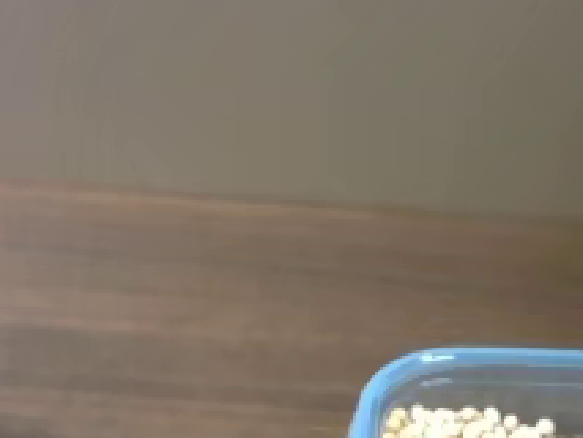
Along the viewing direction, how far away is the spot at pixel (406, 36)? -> 58.3 centimeters
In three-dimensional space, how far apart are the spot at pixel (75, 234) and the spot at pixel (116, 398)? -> 17.8 centimeters
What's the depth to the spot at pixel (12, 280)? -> 54.1 centimeters
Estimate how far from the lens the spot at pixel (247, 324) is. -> 49.6 centimeters
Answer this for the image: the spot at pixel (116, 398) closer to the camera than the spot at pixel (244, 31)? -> yes
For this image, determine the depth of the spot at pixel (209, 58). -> 60.7 centimeters
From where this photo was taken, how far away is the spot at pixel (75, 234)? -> 59.2 centimeters
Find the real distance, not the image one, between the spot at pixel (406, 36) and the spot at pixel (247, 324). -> 22.0 centimeters
